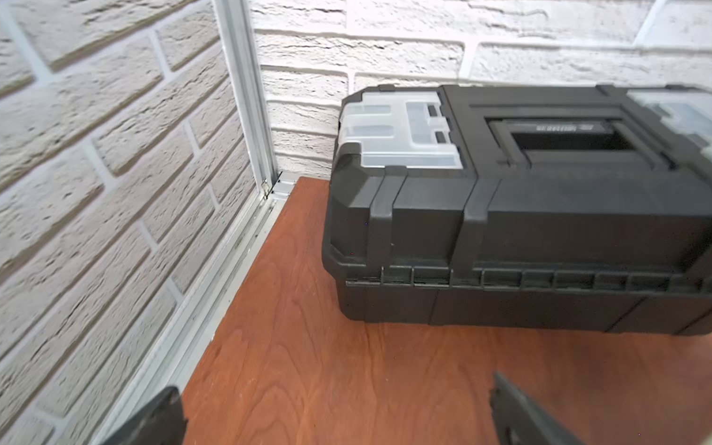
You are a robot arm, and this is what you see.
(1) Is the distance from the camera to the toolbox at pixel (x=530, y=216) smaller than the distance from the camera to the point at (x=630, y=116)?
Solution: Yes
